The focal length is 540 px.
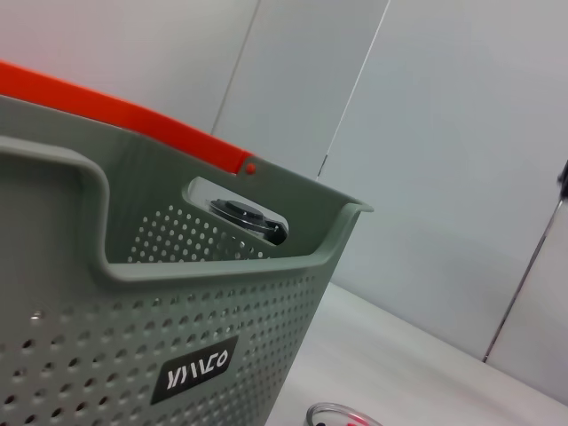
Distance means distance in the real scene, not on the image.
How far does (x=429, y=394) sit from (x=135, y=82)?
48.0 centimetres

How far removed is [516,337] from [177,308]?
0.770m

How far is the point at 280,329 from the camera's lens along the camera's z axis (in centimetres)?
33.4

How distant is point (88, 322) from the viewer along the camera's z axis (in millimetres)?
187

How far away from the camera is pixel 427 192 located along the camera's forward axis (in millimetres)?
927

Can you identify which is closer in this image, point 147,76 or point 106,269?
point 106,269

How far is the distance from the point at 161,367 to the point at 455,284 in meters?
0.753

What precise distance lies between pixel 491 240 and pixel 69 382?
2.635ft

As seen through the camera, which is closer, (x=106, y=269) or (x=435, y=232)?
(x=106, y=269)

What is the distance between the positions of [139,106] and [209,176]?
90 mm

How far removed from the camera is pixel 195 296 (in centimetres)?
23.3

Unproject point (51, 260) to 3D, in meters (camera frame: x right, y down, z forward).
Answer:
(-0.068, 0.013, 0.163)

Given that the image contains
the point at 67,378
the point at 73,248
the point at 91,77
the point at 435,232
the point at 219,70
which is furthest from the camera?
the point at 435,232

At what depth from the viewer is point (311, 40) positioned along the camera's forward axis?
78.5cm

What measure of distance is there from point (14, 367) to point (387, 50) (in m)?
0.914

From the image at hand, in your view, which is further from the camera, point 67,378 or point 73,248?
point 67,378

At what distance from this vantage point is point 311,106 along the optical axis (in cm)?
87.1

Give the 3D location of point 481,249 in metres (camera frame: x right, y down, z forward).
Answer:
(0.330, 0.054, 0.884)

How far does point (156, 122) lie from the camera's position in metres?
0.496

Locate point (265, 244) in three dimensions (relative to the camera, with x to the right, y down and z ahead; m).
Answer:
(-0.010, 0.023, 0.450)

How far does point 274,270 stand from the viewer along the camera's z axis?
0.875ft

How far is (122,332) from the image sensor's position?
0.203m

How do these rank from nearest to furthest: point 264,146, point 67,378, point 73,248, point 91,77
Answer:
point 73,248, point 67,378, point 91,77, point 264,146
